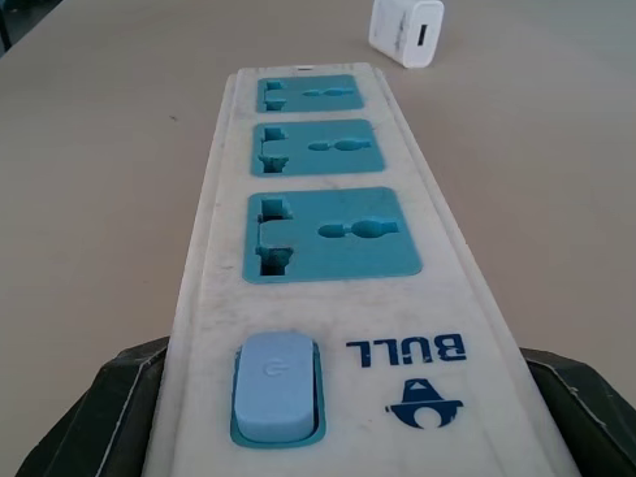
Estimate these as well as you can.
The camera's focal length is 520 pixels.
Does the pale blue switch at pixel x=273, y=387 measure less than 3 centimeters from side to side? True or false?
True.

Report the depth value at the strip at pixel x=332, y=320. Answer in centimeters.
Looks like 8.3 centimeters.

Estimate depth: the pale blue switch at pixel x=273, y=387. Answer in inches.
Maybe 2.7 inches.

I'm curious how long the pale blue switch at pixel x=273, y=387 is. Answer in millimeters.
It's 17 millimeters long.

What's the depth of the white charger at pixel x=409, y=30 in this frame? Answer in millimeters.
Roughly 264 millimeters.

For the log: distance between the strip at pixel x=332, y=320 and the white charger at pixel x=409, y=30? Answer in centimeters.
About 23.8 centimeters.

